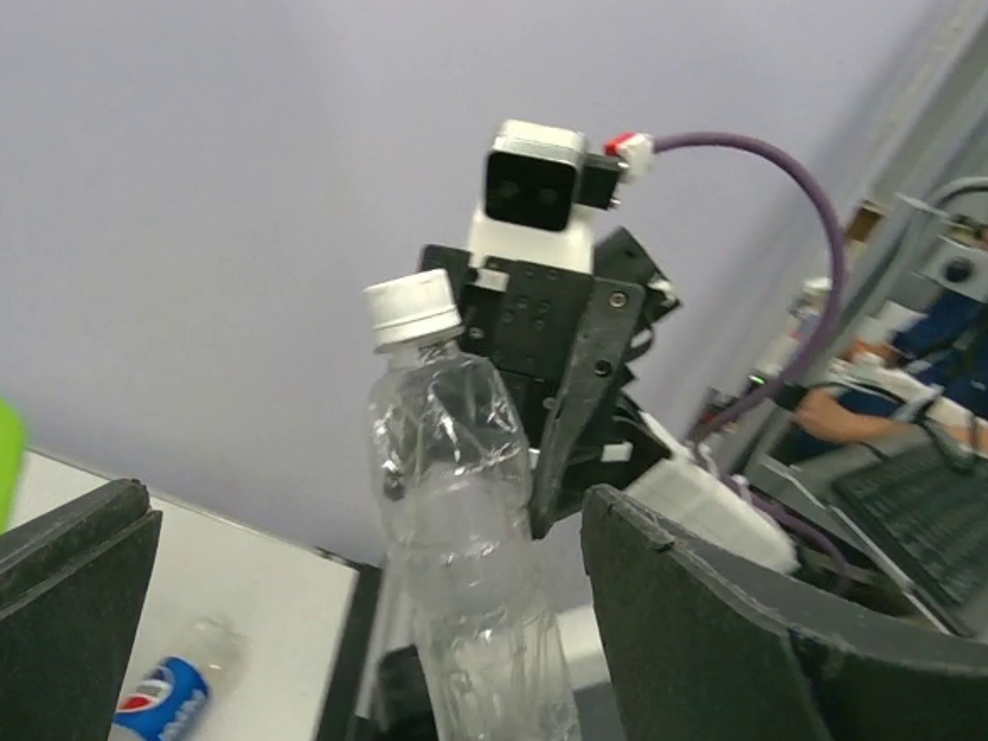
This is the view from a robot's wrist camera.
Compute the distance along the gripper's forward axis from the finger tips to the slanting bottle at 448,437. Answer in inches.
2.5
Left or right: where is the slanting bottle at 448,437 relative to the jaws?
right
